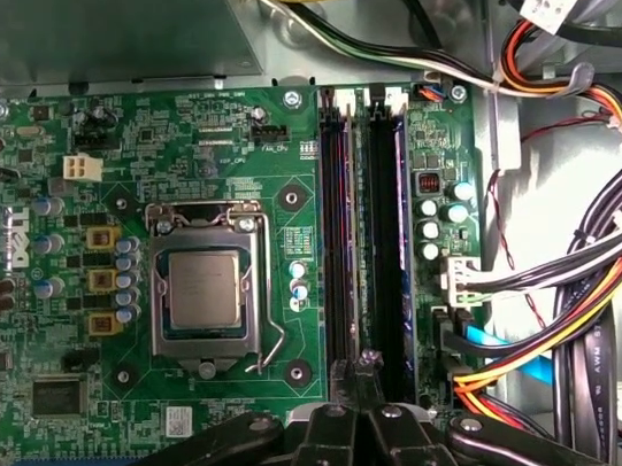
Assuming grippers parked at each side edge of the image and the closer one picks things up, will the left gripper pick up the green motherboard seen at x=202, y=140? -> yes
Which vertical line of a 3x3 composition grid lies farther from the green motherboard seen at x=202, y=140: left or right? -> right
